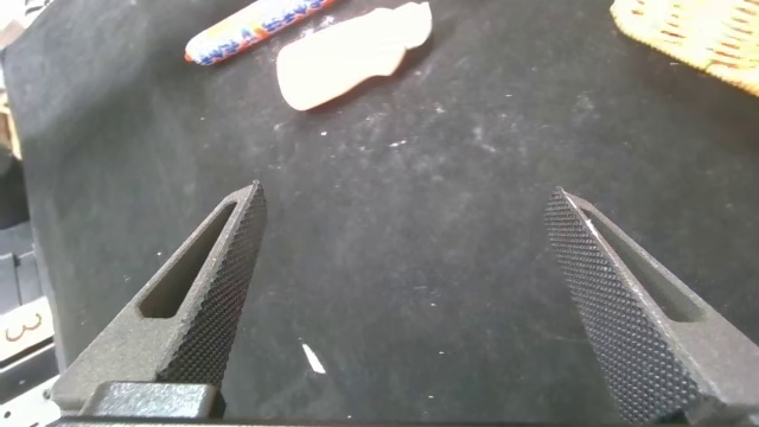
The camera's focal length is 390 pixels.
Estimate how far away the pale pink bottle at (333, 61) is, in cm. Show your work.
True size ≈ 12.1 cm
Edge pixels: (279, 85), (431, 19)
Size in pixels = √((431 - 279)² + (85 - 19)²) = 166 px
Depth = focal length · true size / size in pixels = 390 · 12.1 / 166 = 28.4 cm
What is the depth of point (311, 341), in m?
0.238
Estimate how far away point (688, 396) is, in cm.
6.9
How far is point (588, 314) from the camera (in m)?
0.105
